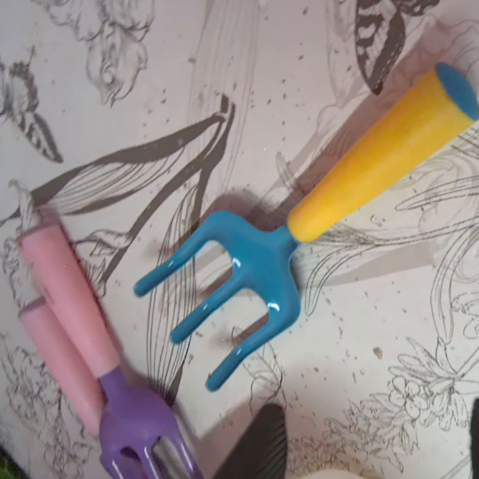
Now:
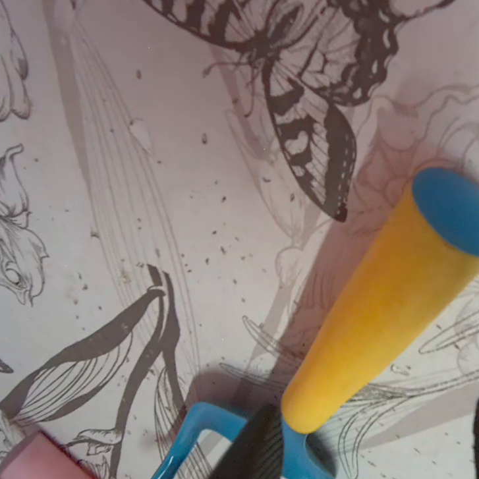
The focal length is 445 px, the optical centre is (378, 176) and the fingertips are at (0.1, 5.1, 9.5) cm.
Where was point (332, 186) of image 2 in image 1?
[379, 67]
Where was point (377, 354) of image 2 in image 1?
[379, 172]
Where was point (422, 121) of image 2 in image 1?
[450, 38]
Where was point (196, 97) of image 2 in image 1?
out of view
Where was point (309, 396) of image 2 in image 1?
[315, 204]
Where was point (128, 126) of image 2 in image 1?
out of view
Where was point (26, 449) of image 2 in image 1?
[47, 228]
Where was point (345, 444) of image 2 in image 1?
[314, 279]
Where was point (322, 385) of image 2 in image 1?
[329, 195]
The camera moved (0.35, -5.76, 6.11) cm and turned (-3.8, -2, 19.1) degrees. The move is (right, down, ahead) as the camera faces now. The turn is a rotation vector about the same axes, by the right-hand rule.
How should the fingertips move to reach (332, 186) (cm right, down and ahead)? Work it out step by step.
Match in image 1: (379, 67)
Lens distortion: small, but non-square pixels can throw off triangulation
Depth ≈ 12.7 cm
Right of the camera = (x - centre x) × depth / focal length = (332 - 378) × 12.7 / 445 = -1.3 cm
Down from the camera = (y - centre y) × depth / focal length = (186 - 176) × 12.7 / 445 = 0.3 cm
From the fingertips = (right, down, depth) - fingertips = (-1.3, 0.3, 12.7) - (0.1, 5.1, 9.5) = (-1.4, -4.8, 3.2) cm
Between the fingers? no
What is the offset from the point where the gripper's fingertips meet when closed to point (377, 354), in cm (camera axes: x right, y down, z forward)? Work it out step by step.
Match in image 1: (379, 172)
Lens distortion: small
Corrected for the turn = (379, 172) rotated by (3.8, 2, -19.1) degrees = (388, 140)
Disparity in y = 140 - 354 = -214 px
Pixels from centre = 140 - 176 = -36 px
Depth = (focal length × move down - pixels from centre × move ahead) / disparity = (445 × (-5.76) - (-36) × 6.11) / (-214) = (-2563.2 - (-219.96)) / (-214) = -2343.24 / (-214) = 10.9 cm
Right of the camera ≈ 0.0 cm
Down from the camera ≈ 4.1 cm
From the fingertips = (right, down, depth) - fingertips = (0.0, 4.1, 10.9) - (0.1, 5.1, 9.5) = (-0.1, -1.0, 1.4) cm
Between the fingers? no
